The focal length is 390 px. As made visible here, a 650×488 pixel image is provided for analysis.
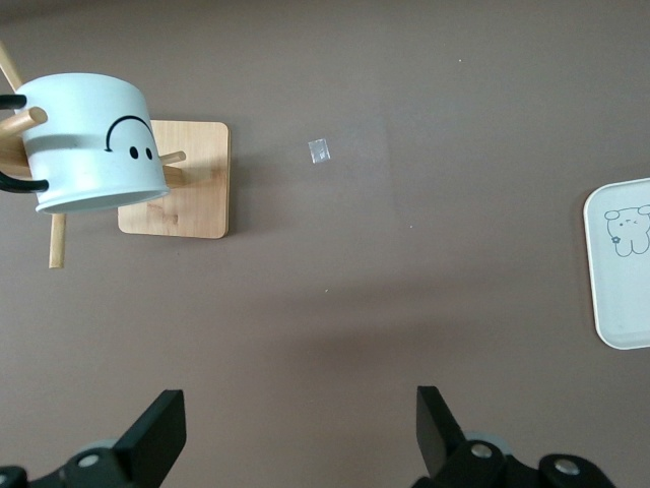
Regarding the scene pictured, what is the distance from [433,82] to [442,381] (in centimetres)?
40.7

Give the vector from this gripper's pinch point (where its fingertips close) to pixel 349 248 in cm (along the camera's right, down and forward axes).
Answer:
(4.0, -6.2, 38.2)

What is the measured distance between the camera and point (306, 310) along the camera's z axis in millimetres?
561

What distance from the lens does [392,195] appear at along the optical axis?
0.534 meters

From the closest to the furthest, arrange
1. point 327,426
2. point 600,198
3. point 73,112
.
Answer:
point 73,112, point 600,198, point 327,426

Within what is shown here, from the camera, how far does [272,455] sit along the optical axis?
59.0 cm

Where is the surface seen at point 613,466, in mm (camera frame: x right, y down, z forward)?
(394, 300, 540)

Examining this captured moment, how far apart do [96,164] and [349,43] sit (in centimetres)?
37.8

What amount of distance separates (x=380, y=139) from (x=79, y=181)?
36.7 centimetres

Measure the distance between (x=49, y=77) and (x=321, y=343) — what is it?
0.430 m

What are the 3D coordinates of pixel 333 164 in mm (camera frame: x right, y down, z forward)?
(7, -115, 537)

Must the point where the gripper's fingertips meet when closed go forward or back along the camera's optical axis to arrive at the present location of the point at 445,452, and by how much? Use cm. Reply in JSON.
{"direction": "back", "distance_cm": 5.2}

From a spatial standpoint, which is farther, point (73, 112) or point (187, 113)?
point (187, 113)

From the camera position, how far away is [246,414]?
58.7 cm

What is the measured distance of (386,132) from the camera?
0.526 metres

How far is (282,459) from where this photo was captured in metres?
0.589

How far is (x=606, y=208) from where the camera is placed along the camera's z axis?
0.505m

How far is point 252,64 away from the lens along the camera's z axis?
535 millimetres

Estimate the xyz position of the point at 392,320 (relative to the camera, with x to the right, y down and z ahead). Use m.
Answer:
(0.090, 0.101, 0.550)

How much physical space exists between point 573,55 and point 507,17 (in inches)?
3.78

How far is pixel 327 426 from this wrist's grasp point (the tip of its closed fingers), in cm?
45.8

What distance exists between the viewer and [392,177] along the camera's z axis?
1.743 ft

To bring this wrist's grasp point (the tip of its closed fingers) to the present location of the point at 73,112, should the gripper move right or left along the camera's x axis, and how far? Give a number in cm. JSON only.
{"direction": "left", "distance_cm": 16.5}

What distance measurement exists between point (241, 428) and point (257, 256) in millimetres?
263

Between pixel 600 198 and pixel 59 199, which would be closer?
pixel 59 199

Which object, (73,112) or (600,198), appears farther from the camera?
(600,198)

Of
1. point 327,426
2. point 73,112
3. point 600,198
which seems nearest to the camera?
point 73,112
